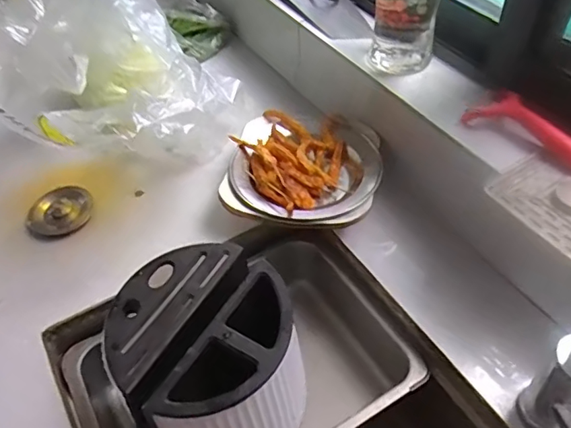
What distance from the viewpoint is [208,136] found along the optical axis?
0.729 meters

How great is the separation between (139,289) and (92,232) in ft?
0.655

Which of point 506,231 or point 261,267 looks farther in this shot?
point 506,231

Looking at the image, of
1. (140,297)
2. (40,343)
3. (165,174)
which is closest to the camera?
(140,297)

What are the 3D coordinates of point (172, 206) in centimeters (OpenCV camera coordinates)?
(-14.9, -1.0, 69.1)

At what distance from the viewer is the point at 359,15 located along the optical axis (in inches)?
30.64

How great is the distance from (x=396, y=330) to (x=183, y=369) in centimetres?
24.7

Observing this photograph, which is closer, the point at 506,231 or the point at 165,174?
the point at 506,231

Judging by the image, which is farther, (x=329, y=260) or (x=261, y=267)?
(x=329, y=260)

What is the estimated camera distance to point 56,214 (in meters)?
0.667

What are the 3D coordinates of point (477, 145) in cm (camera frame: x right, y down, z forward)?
(21.8, -7.8, 59.2)

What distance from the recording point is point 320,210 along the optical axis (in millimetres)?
627

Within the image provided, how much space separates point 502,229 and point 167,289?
379 millimetres

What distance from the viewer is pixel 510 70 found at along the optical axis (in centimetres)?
59.1

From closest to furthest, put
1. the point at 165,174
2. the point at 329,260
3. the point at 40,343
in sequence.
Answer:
the point at 40,343
the point at 329,260
the point at 165,174

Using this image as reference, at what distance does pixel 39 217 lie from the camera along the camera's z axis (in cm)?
66.4

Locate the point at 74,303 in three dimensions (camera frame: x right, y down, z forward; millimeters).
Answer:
(-243, 103, 601)

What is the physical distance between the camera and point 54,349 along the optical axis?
58.3 cm

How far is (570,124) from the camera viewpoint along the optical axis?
1.983 ft

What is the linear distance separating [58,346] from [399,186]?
44.8 cm

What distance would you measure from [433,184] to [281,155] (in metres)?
0.194

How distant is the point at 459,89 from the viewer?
2.136ft

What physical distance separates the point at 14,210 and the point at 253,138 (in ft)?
1.065
